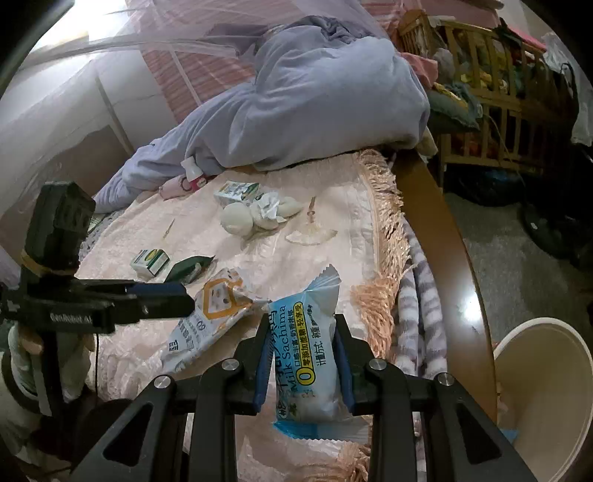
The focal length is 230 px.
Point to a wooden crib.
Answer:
(493, 88)

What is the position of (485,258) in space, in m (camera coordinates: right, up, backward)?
(0.689, 0.013, -0.631)

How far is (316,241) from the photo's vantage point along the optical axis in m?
0.266

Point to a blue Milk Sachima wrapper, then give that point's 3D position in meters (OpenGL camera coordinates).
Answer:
(307, 356), at (0.003, -0.036, -0.081)

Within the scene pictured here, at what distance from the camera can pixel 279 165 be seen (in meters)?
0.400

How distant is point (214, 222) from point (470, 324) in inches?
17.25

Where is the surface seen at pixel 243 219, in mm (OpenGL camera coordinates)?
(-74, 57, -300)

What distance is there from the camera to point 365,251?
22.9 cm

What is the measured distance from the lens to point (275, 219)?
30.1 cm

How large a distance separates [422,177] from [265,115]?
26.7 centimetres

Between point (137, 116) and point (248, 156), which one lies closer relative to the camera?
point (248, 156)

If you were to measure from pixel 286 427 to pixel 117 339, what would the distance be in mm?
357

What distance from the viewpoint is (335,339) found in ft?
0.289

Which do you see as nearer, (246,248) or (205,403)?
(205,403)

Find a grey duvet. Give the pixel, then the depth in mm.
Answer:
[315,100], 269 mm

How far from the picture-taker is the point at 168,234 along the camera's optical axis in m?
0.478

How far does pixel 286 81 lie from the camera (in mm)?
293

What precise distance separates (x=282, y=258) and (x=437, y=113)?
382 millimetres

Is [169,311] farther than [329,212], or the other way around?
[329,212]

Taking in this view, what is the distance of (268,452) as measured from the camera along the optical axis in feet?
0.409

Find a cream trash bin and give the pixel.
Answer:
[548,393]
